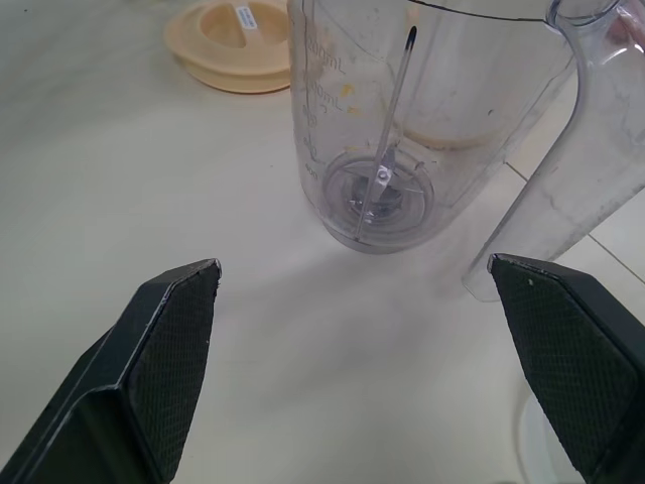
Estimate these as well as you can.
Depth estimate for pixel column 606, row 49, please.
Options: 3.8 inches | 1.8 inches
3.8 inches

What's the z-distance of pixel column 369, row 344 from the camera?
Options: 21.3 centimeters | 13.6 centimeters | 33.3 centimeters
21.3 centimeters

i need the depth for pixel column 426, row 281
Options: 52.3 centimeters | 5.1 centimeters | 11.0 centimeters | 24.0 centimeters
24.0 centimeters

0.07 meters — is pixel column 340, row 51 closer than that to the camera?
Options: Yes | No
No

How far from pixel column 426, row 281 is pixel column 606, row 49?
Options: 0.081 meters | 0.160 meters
0.160 meters

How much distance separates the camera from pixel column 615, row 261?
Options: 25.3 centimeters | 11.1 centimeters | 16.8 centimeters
25.3 centimeters

